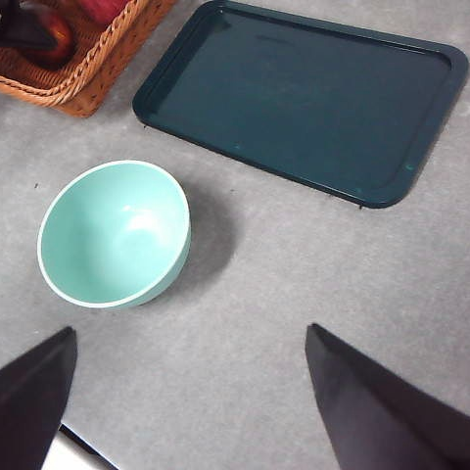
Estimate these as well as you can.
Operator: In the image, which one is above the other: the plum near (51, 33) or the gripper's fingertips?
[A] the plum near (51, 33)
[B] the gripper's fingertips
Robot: [A]
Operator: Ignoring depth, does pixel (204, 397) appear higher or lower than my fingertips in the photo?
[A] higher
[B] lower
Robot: [B]
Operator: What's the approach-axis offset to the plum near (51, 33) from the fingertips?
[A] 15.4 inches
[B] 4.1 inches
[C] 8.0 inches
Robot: [A]
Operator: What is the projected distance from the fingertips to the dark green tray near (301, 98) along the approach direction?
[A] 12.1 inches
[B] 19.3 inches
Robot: [A]
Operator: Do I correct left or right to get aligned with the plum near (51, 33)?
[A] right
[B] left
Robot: [B]
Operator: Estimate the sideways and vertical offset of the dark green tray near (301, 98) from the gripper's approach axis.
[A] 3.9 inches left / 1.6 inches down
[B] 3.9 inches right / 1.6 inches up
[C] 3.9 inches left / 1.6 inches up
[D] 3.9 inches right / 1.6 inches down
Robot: [B]
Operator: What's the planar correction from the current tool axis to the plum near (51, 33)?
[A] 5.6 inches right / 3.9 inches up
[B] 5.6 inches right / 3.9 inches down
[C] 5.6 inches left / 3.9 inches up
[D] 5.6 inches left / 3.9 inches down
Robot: [C]
